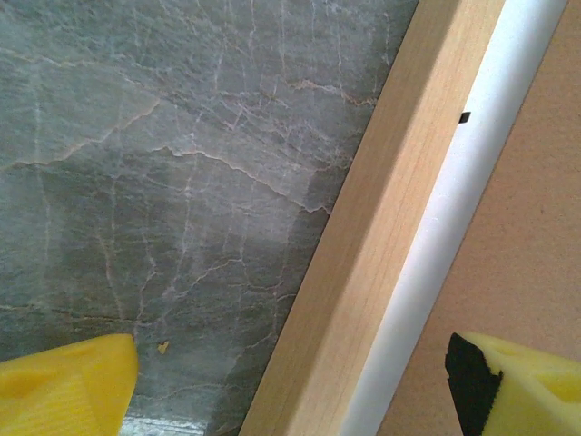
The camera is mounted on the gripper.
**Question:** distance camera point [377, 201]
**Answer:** 4.4 in

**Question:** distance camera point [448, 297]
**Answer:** 6.1 in

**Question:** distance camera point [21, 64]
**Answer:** 3.5 in

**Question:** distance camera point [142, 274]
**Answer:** 4.2 in

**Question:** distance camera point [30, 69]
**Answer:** 3.6 in

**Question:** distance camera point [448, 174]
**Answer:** 6.0 in

